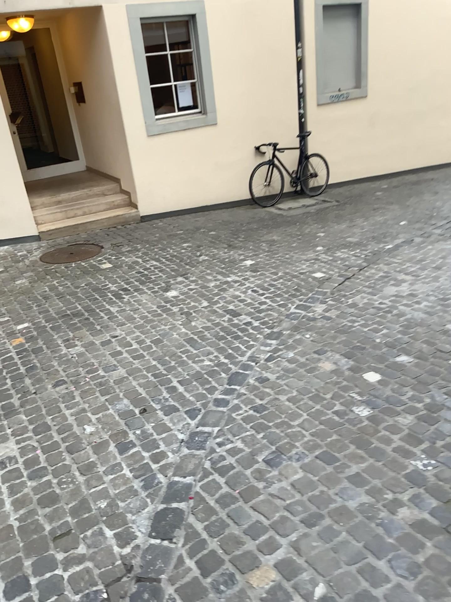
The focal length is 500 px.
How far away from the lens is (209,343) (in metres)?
3.52

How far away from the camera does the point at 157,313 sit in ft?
13.3

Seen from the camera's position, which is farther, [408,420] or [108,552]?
[408,420]

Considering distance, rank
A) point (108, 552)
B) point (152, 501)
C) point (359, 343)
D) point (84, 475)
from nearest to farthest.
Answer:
point (108, 552) < point (152, 501) < point (84, 475) < point (359, 343)

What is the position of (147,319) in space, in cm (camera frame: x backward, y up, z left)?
(-394, -20, 60)

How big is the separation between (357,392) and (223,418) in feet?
2.51

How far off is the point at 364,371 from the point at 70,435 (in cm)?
171

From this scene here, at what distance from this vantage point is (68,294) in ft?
15.1

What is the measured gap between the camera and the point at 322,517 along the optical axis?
1.94m

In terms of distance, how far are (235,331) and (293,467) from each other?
154 centimetres

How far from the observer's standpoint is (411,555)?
1.74 metres

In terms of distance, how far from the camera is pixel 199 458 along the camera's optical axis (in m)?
2.37

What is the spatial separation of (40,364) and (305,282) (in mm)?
2379

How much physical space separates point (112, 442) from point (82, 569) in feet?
2.45

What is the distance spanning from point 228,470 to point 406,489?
762 millimetres

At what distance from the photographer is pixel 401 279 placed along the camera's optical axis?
14.6 feet

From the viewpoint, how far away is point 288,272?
15.8 feet

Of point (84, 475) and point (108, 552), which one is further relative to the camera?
point (84, 475)

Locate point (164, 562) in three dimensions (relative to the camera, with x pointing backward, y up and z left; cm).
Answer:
(-184, -98, 22)

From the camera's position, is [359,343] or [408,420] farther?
[359,343]

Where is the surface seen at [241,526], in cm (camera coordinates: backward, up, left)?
(-194, -90, -7)

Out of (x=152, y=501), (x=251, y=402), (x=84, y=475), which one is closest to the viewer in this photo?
(x=152, y=501)

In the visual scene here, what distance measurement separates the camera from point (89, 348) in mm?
3541
